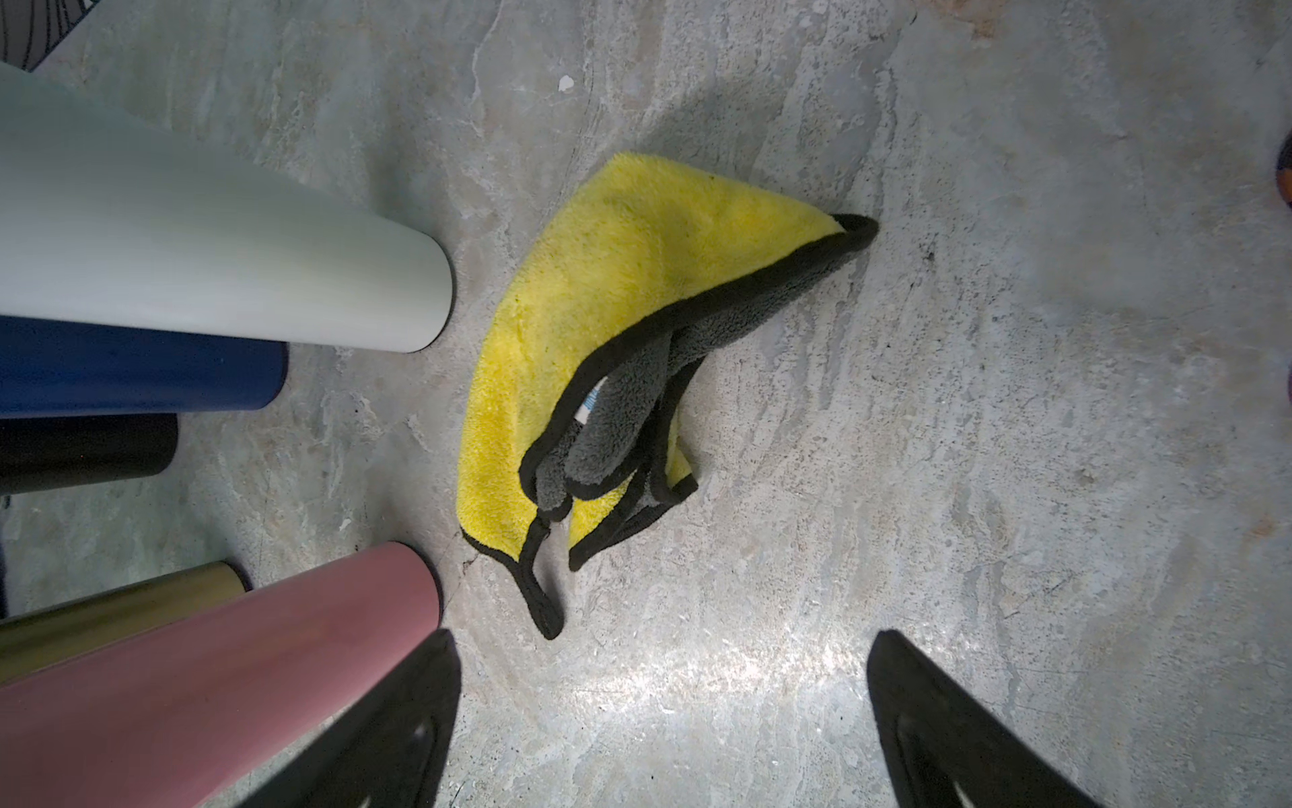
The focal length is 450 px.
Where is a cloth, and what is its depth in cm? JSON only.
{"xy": [670, 256], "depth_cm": 15.4}
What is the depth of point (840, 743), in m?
0.199
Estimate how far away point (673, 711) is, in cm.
22.2
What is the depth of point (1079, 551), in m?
0.172
